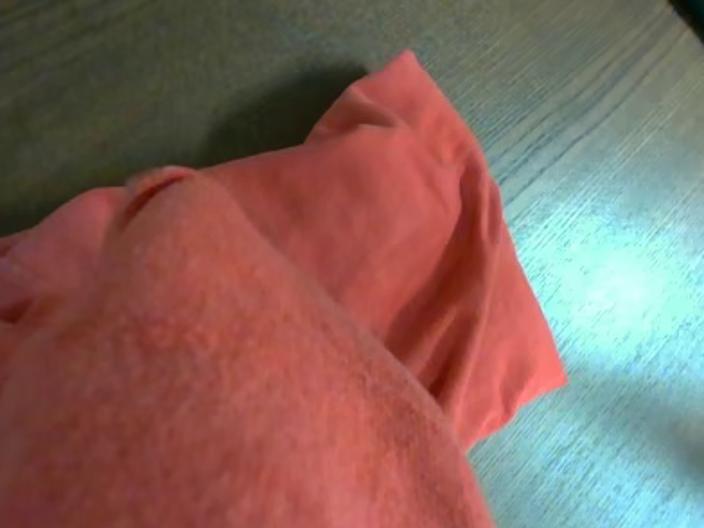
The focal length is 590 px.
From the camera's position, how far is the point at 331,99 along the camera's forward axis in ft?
0.843

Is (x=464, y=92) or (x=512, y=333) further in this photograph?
(x=464, y=92)

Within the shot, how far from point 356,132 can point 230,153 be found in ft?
0.203

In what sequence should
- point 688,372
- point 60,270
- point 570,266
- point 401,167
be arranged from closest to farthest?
point 60,270, point 401,167, point 570,266, point 688,372

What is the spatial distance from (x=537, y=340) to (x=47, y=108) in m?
0.209

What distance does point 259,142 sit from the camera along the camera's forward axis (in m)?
0.245

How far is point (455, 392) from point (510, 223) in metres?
0.109

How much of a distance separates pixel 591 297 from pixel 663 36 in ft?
0.542

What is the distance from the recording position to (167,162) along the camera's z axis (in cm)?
23.1

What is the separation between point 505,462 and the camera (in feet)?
0.904

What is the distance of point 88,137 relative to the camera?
0.222 meters

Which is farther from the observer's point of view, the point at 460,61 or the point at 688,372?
the point at 688,372

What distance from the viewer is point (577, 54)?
31.0cm

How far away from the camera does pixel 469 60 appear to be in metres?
0.284

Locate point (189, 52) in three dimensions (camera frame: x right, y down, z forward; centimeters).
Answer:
(-6.4, -8.4, 23.7)

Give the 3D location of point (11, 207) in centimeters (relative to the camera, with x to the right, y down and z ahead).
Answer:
(-11.9, -2.0, 21.1)

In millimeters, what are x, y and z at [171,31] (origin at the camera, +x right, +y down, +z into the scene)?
(-71, -91, 235)

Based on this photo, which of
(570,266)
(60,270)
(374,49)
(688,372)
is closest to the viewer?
(60,270)

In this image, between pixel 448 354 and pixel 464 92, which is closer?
pixel 448 354

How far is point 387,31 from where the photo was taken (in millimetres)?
269

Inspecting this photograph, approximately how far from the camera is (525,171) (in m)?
0.291

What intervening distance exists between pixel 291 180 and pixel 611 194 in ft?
0.653

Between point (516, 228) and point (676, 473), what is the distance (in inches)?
6.81
